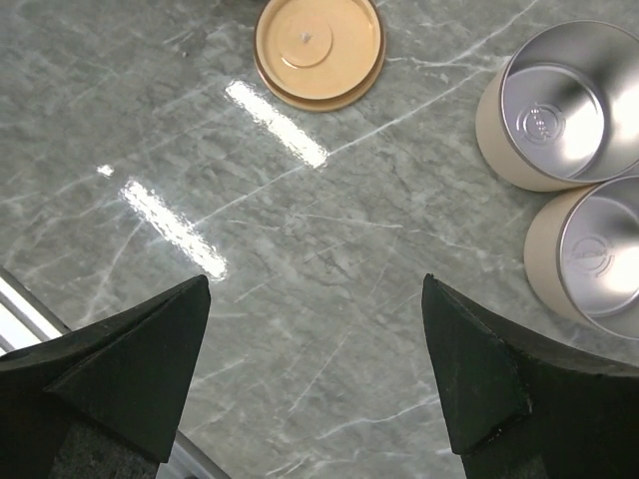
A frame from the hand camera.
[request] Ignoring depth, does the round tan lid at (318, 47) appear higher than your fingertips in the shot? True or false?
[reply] True.
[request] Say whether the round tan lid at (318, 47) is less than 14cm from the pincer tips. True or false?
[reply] False.
